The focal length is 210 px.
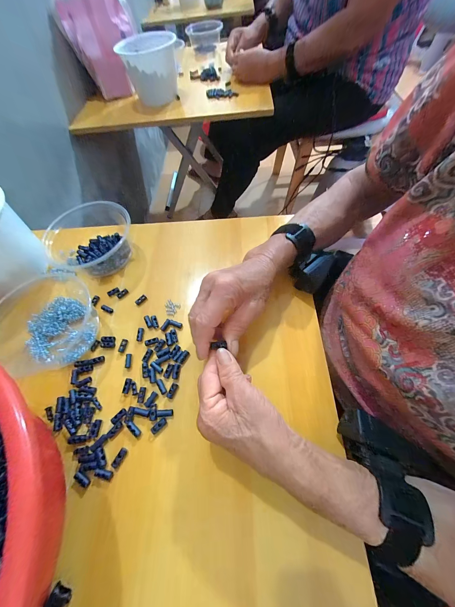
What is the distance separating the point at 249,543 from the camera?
20.6 centimetres

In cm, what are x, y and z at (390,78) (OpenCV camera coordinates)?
(46.3, -64.4, 60.7)

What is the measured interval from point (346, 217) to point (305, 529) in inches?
14.39

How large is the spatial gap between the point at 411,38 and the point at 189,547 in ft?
3.62

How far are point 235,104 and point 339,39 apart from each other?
0.28 meters

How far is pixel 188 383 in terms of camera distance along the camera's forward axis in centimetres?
27.5

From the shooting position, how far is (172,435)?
9.72 inches

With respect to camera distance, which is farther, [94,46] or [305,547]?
[94,46]

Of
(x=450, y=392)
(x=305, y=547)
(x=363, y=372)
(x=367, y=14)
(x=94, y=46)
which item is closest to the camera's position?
(x=450, y=392)

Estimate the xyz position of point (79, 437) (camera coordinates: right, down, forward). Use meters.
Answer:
(-0.172, 0.155, 0.248)

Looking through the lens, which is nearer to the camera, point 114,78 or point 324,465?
point 324,465

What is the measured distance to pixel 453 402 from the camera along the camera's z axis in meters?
0.17

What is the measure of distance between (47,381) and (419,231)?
1.487ft

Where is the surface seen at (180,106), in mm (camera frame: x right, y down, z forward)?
(-143, -591, 622)

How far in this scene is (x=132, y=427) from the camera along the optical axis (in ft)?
0.81

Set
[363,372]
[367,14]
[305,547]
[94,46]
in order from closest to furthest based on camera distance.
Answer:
[305,547] → [363,372] → [367,14] → [94,46]

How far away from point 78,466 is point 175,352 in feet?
0.51

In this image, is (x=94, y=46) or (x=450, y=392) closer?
(x=450, y=392)

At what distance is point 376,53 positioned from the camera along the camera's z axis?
539mm

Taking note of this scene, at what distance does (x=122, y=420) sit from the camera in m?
0.25

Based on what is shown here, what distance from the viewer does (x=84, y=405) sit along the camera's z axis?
263 millimetres

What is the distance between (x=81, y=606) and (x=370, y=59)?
109.3cm

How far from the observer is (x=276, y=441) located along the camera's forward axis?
176mm
